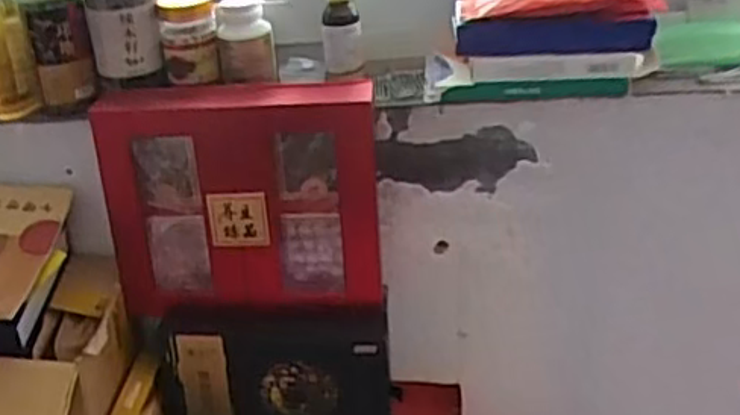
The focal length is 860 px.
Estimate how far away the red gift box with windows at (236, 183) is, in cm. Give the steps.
Edge pixels: (103, 196), (378, 196)
Physical size ≈ 32.9 cm
Size in the image = 378 - 103 = 275 px
Depth = focal length * physical size / size in the image = 860 * 32.9 / 275 = 102.9 cm
